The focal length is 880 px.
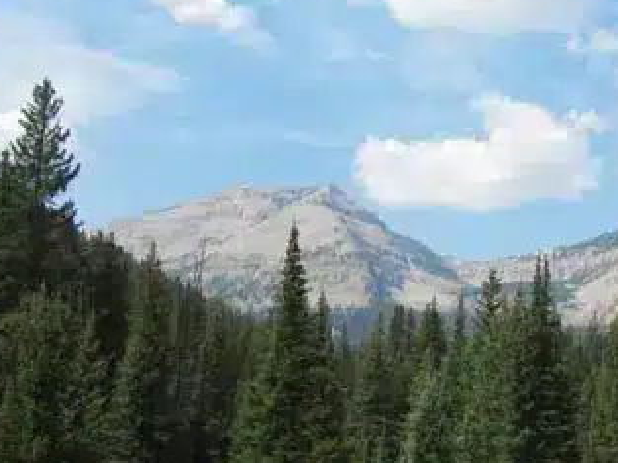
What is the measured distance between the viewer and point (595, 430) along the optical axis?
65.9 m

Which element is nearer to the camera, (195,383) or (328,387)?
(328,387)

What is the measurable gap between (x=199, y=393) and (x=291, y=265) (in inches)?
1375

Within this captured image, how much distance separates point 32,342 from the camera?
2473 cm

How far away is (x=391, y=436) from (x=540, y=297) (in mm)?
38309

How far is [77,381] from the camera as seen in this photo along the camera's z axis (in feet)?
83.3

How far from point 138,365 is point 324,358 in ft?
75.7

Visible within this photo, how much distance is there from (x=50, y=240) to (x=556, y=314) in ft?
81.6

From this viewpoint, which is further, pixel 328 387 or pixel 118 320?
pixel 118 320

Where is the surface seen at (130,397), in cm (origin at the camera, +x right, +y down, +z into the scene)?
(-1021, 963, 5161)

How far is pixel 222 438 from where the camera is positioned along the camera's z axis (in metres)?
59.3

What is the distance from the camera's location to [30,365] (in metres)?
23.7

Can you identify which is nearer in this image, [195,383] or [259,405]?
[259,405]

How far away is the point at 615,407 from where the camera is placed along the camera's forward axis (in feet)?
181

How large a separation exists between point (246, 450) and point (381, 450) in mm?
31119

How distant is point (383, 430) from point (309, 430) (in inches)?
1714

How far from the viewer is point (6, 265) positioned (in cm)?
4135

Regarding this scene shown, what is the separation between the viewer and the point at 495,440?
1553 inches

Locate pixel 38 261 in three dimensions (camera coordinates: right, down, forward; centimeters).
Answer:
(-1216, 149, 4169)

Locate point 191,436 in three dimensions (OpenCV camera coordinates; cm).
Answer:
(-756, 1331, 5724)

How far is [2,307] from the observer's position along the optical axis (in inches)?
1595
